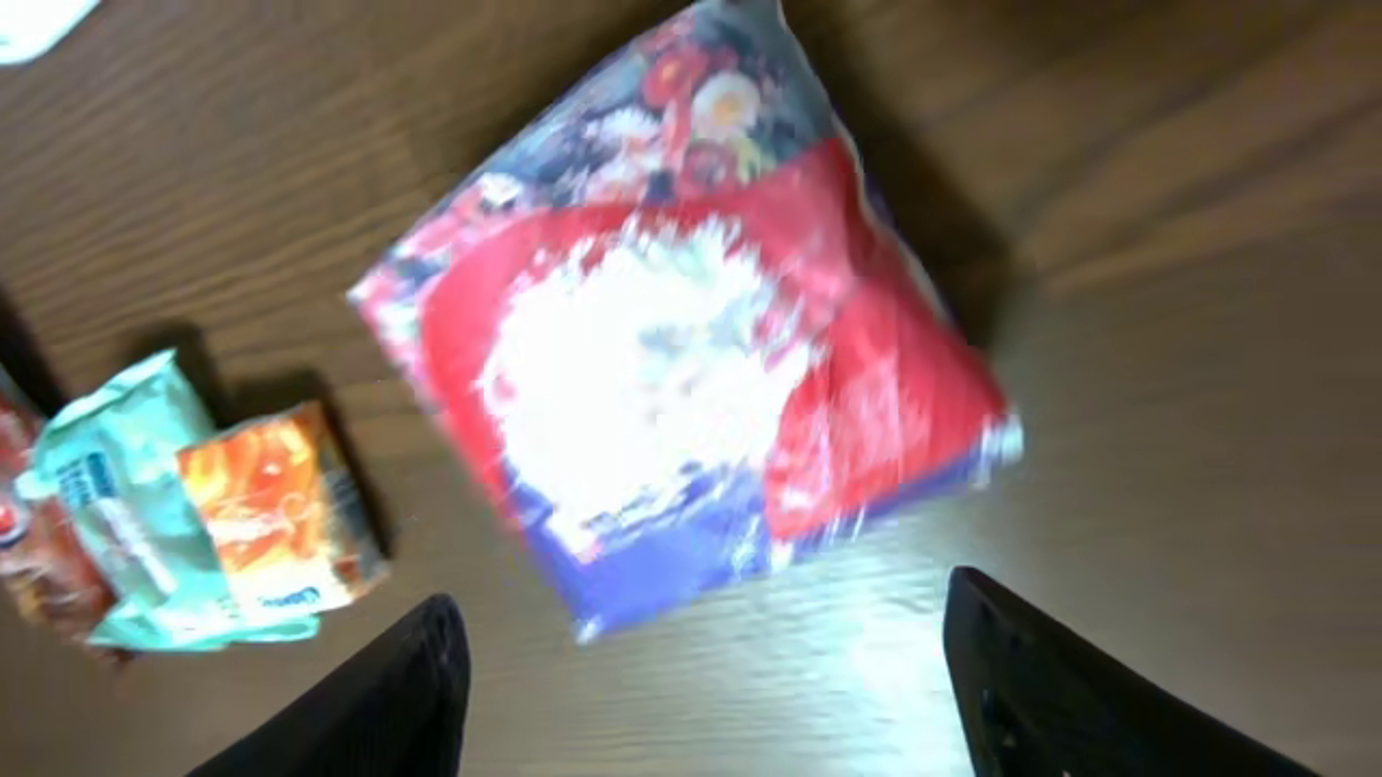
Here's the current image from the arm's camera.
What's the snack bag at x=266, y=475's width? 52 mm
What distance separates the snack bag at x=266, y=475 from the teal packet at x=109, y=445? 65 mm
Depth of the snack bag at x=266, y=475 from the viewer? 248 mm
